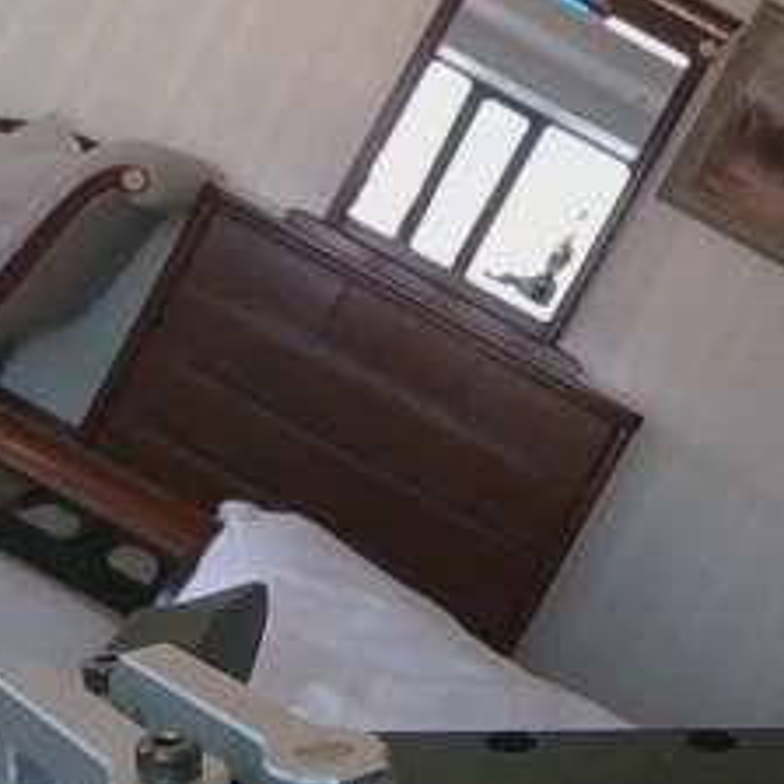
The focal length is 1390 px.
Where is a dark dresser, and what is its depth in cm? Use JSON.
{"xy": [288, 372], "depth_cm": 322.0}
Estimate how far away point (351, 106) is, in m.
3.674
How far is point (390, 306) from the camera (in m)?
3.221
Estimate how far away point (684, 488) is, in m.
3.731
